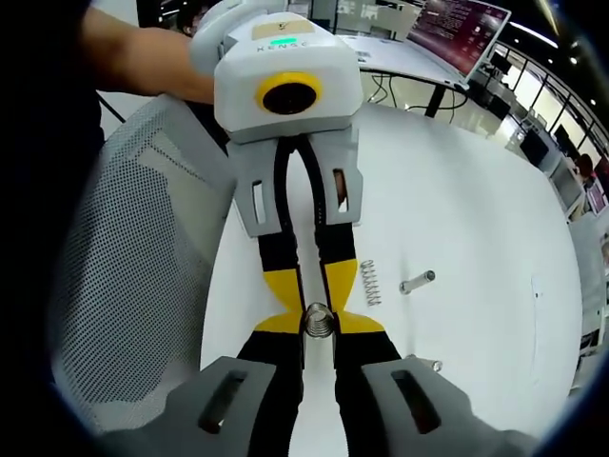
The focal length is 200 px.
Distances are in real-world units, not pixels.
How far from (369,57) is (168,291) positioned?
1.605 ft

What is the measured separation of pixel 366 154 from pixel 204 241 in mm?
291

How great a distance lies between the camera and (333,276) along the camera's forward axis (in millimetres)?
122

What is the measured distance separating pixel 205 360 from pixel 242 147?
21.9 cm

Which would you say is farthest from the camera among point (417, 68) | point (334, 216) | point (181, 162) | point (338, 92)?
point (417, 68)

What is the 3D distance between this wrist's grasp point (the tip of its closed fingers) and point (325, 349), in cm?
8.7

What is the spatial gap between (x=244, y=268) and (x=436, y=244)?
0.254m

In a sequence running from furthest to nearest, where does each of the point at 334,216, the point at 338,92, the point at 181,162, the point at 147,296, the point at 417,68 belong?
1. the point at 417,68
2. the point at 181,162
3. the point at 147,296
4. the point at 334,216
5. the point at 338,92

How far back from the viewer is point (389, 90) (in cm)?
63.8

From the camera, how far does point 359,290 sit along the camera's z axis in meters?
0.213

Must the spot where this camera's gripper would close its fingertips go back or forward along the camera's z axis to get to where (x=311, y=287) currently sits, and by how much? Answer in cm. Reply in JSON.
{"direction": "forward", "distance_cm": 8.8}

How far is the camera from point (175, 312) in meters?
0.188

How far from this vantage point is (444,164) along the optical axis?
33.0 cm

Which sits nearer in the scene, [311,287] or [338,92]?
[338,92]

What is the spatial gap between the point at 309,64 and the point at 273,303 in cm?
20.8

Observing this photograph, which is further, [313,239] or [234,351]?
[313,239]

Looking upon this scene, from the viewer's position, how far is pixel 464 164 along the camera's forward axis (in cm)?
34.1

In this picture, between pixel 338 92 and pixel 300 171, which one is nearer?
pixel 338 92

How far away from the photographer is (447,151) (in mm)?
354

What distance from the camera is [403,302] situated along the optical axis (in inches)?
8.10

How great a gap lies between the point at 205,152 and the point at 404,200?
0.294 m

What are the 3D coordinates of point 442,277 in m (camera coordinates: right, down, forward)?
(0.172, 0.069, 0.220)

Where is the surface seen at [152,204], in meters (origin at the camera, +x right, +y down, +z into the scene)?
(-0.177, -0.023, 0.173)

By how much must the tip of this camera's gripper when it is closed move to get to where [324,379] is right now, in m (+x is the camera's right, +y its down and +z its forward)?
(0.008, 0.097, 0.038)

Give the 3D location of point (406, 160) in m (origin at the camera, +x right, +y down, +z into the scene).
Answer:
(0.170, -0.117, 0.324)

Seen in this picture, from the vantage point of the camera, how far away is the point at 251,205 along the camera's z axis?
0.118 m

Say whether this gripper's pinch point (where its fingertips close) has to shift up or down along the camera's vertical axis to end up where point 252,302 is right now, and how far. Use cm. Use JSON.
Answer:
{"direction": "down", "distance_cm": 2.2}
